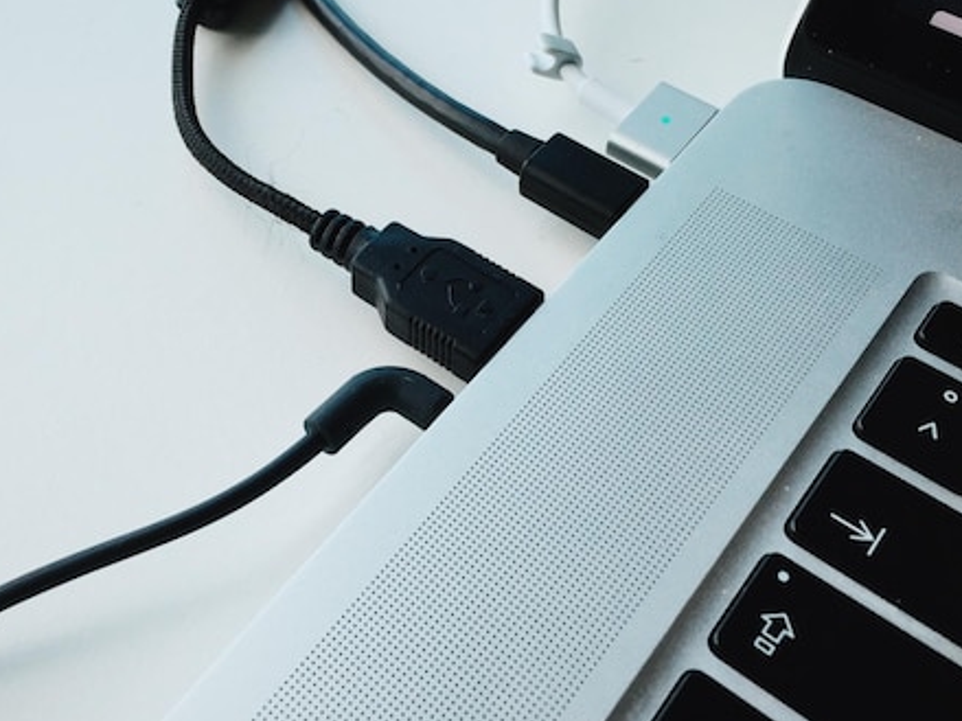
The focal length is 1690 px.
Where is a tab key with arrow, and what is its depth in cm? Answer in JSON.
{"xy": [912, 551], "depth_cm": 17.9}
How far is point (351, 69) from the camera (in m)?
0.265
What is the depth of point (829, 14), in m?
0.217
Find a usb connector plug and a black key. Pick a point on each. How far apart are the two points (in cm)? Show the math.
Usb connector plug: pixel (430, 290), depth ≈ 22.3 cm
Black key: pixel (864, 682), depth ≈ 17.2 cm
Gap across the image ≈ 5.9 cm
Depth gap = 22.3 - 17.2 = 5.1 cm
Total distance = √(gap across the image² + depth gap²) = √(5.9² + 5.1²) = 7.8 cm
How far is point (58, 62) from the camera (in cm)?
26.8
